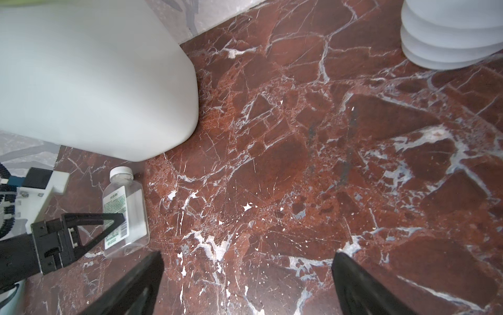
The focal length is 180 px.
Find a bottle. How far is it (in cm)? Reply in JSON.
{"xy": [123, 194], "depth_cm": 33.2}
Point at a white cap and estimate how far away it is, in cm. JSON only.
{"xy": [121, 169], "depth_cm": 35.2}
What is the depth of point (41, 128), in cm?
23.3
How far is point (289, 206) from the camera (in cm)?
24.0
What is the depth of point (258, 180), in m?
0.269
